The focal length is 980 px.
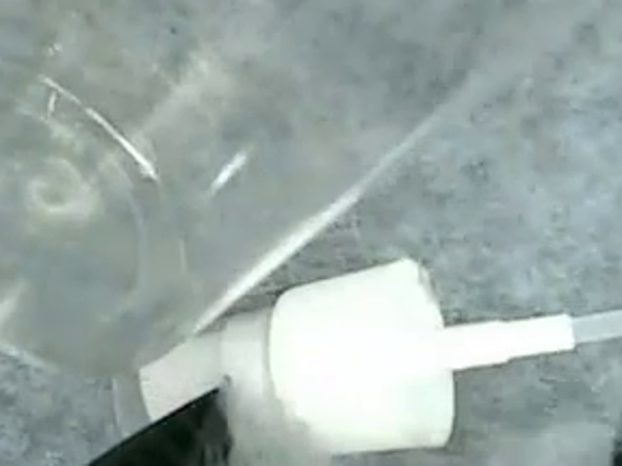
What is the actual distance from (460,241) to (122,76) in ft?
0.147

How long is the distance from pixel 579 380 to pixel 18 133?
78 millimetres

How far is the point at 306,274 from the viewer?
0.125 meters

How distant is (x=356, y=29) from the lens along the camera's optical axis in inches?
4.19

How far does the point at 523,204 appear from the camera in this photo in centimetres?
11.6

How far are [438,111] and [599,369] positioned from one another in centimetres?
4.2

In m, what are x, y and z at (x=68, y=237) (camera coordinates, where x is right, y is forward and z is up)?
(-0.031, 0.125, -0.001)

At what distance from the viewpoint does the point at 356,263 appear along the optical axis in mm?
123

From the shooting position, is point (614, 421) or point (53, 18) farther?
point (614, 421)

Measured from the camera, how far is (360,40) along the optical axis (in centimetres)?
10.7

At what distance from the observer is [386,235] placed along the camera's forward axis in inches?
4.74

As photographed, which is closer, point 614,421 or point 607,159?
point 607,159

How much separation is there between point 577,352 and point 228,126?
0.174 feet

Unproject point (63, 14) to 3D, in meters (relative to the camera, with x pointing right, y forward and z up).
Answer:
(-0.027, 0.109, 0.024)

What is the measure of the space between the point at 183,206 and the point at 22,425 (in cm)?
4.9

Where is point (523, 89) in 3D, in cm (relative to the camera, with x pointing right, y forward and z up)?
(2.3, 10.8, 1.5)

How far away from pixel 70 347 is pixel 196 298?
2.1 cm

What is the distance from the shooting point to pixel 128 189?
0.395 feet

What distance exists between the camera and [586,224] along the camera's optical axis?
11.7cm

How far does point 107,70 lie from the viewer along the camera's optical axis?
0.368ft
